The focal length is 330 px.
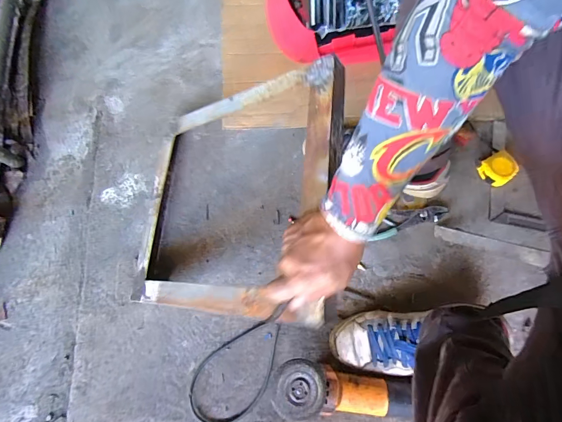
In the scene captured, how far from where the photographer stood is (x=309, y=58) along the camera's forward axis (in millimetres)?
697

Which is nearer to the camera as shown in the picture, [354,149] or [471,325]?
[354,149]

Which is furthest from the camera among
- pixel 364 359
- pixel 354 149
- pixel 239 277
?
pixel 239 277

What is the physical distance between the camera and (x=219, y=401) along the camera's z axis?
1.921 ft

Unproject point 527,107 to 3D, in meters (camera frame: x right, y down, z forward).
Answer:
(0.275, -0.115, 0.368)

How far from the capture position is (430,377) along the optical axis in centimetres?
41.5

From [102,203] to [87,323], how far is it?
9.51 inches

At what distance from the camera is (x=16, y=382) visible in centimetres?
61.4

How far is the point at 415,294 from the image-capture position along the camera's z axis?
2.103 feet

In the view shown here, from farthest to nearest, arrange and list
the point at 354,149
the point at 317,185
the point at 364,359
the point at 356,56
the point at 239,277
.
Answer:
the point at 356,56 > the point at 239,277 > the point at 364,359 > the point at 317,185 > the point at 354,149

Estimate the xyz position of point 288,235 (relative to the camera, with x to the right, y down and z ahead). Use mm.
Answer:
(9, 28, 383)

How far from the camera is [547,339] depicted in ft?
0.893

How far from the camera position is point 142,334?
621mm

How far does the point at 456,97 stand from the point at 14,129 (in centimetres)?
89.3

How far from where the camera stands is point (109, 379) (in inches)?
23.66

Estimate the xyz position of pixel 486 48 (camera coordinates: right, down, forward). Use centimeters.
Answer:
(13.0, -10.3, 21.0)

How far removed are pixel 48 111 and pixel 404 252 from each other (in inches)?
33.62

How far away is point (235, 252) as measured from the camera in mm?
659

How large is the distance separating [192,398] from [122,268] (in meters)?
0.280

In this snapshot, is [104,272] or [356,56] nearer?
[104,272]

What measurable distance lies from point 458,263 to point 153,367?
61.7 centimetres

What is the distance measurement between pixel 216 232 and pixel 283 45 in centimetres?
41.2

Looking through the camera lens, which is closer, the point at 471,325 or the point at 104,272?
the point at 471,325
